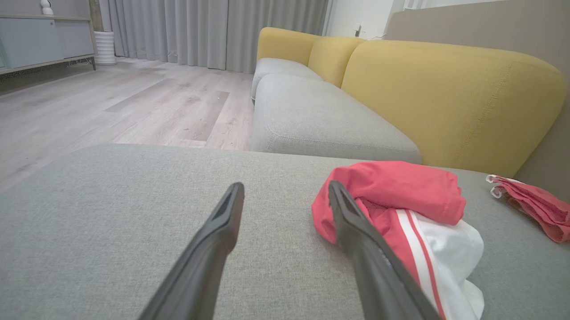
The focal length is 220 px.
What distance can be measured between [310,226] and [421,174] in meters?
0.145

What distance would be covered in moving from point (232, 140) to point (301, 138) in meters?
0.773

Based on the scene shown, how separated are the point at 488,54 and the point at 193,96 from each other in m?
1.994

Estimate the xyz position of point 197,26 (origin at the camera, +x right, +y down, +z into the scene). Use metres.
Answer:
(-1.270, -2.096, 3.095)

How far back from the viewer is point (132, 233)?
232 mm

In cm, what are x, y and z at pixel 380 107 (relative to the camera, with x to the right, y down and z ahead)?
(47.9, -31.0, 107.8)

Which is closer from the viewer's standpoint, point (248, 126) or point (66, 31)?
point (248, 126)

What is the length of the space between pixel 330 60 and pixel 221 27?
7.235 ft

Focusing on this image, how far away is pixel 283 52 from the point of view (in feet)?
8.610

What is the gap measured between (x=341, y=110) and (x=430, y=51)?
0.424 meters

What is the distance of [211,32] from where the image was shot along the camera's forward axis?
3.165 m

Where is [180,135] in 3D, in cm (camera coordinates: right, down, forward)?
(-60.8, -19.8, 126.2)

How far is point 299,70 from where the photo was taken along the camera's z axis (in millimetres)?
1976

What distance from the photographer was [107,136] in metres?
1.124

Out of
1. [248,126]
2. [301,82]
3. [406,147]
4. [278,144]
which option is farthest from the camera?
[248,126]

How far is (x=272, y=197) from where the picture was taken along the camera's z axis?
0.315 meters

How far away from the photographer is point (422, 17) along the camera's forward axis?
1274 mm

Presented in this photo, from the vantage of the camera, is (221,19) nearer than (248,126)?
No

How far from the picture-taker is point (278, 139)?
652 mm

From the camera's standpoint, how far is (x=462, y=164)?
0.682 m

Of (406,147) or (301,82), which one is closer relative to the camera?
(406,147)

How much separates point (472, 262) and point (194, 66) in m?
3.829

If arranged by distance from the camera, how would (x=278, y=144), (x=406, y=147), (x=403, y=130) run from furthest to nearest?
(x=403, y=130) > (x=406, y=147) > (x=278, y=144)
